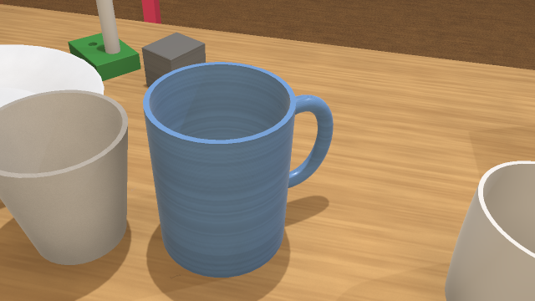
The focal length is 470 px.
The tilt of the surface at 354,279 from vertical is 90°.
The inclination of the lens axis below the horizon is 38°.
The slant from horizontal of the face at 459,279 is 85°.
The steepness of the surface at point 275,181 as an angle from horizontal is 90°.
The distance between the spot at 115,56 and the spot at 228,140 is 27.5cm.
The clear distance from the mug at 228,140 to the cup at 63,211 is 1.1cm.
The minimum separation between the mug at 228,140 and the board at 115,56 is 17.9cm.
